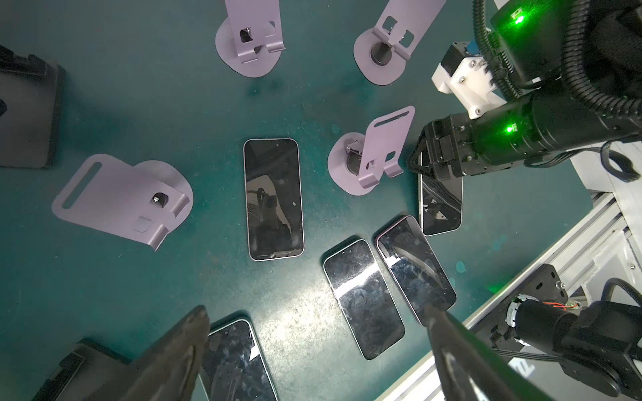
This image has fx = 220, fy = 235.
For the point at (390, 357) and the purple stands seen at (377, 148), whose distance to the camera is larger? The point at (390, 357)
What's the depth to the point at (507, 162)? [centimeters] 23.0 cm
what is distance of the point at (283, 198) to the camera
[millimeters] 297 mm
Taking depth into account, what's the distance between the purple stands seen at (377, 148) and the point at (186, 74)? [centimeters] 25.7 cm
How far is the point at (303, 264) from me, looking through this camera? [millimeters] 304 mm
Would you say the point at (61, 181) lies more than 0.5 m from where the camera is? No
